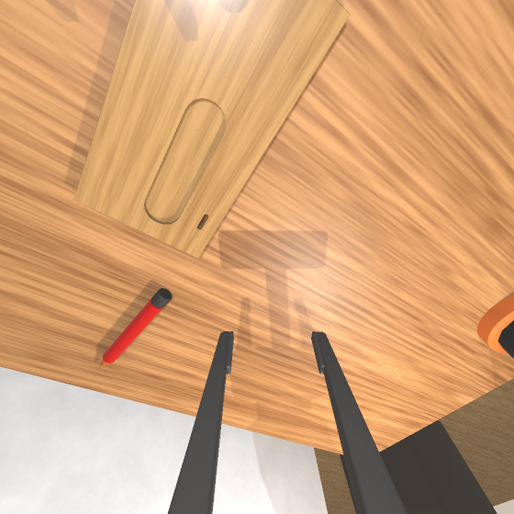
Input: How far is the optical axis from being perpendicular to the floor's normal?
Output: 58°.
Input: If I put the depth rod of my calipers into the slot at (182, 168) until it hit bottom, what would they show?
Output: 0.4cm.
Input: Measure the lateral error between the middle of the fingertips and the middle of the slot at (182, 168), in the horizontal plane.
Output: 8.2cm.
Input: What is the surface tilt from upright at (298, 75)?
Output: 90°.
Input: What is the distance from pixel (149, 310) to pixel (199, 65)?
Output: 21.2cm.
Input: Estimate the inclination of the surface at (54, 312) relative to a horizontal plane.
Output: 0°.
